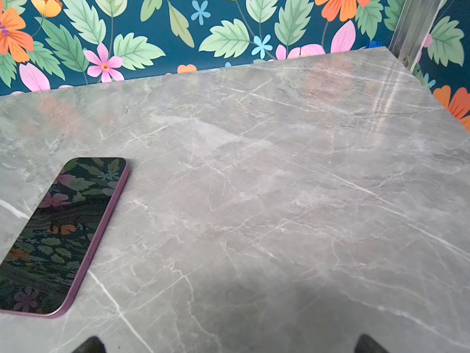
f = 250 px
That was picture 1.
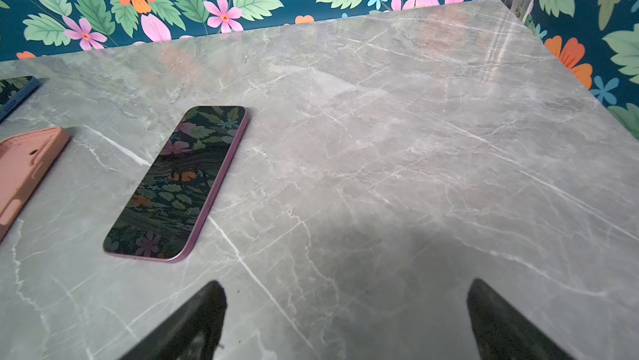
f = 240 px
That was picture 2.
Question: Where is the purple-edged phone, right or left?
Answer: left

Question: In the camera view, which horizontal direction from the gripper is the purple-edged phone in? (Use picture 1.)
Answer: left

